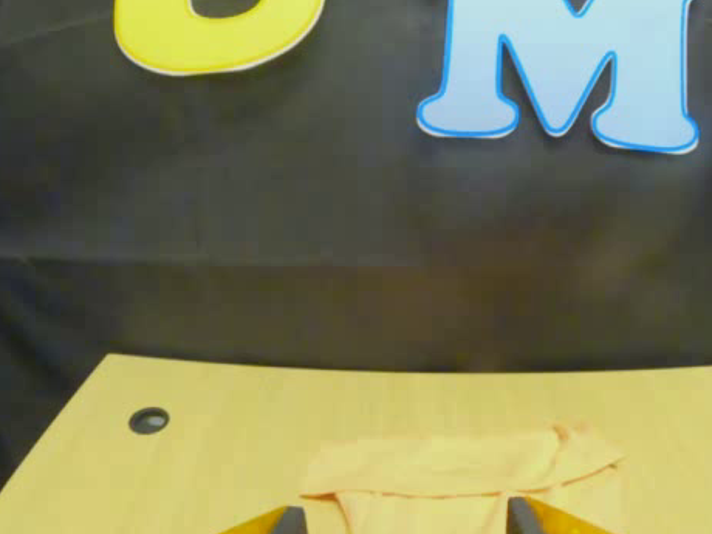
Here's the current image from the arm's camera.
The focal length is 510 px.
Which object, the surface at (226, 239) or the surface at (579, 51), has more distance to the camera? The surface at (226, 239)
Who's farther from the camera here, the shirt @ (437, 527) or the surface at (186, 260)? The surface at (186, 260)
Let me know the depth of the surface at (366, 480). Give it in centimeters. No need to be exact. 47 centimetres
From this vantage point, how far off is the surface at (448, 268) in centimeters? No need to be exact. 59 centimetres
distance from the shirt @ (437, 527) to the surface at (448, 268) in centimeters? No need to be exact. 33 centimetres
Where along the depth axis is the surface at (180, 113), counting from the camera in centimeters? No need to be exact. 51 centimetres
How far does the camera sit from the surface at (664, 175) in centimeters? No need to be exact. 49 centimetres
